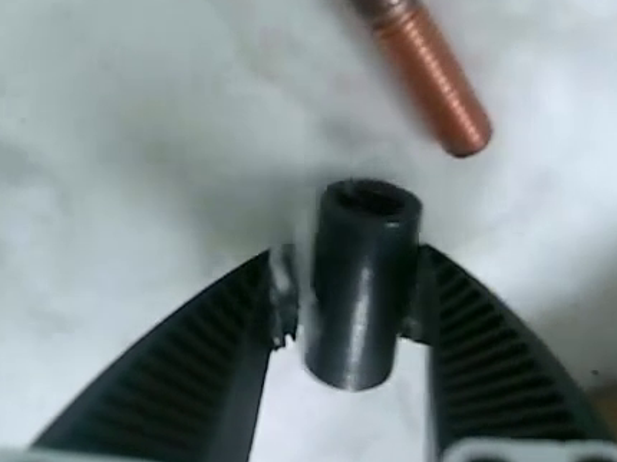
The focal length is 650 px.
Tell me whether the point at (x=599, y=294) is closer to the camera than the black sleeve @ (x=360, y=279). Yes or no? No
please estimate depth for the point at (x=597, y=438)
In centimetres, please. Somewhere near 8.6 centimetres.
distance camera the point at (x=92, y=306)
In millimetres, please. That's 145 millimetres.
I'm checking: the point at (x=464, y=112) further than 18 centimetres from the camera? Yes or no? No
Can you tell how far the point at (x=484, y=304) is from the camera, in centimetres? About 11.1 centimetres.
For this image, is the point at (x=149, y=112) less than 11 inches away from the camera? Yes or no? Yes
